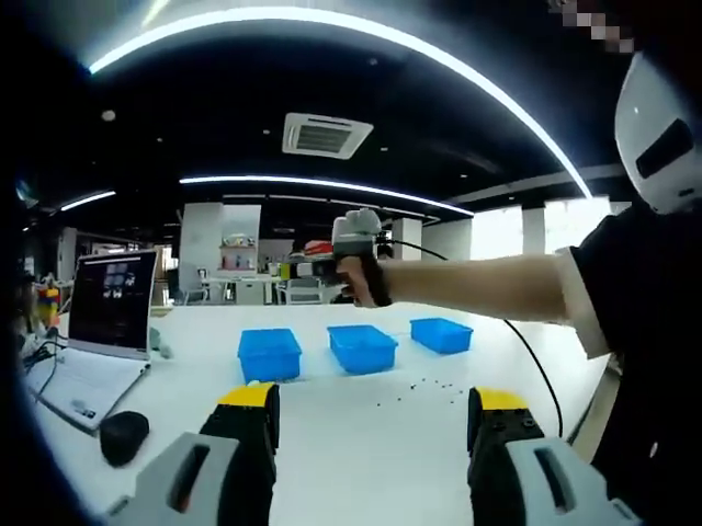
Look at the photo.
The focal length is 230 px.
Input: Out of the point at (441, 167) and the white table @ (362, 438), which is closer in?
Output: The white table @ (362, 438)
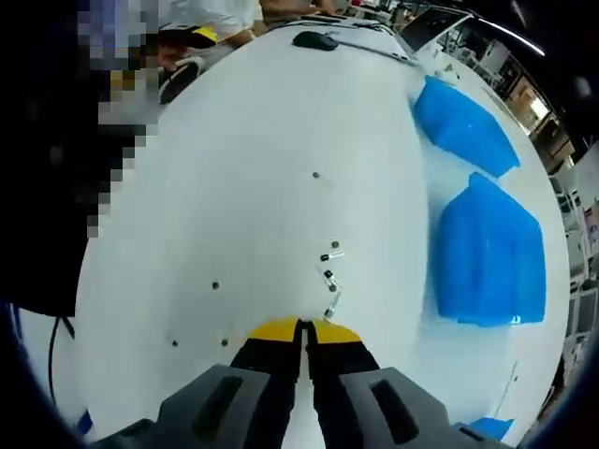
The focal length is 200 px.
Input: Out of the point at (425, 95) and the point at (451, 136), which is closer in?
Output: The point at (451, 136)
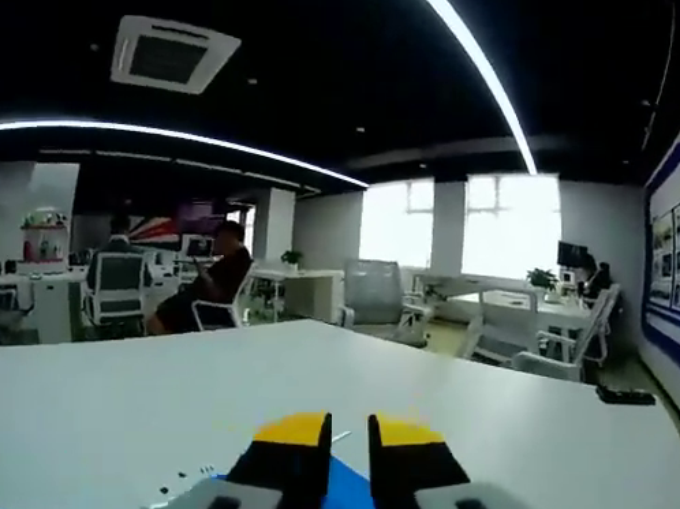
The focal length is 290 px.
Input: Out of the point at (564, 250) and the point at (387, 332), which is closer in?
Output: The point at (387, 332)
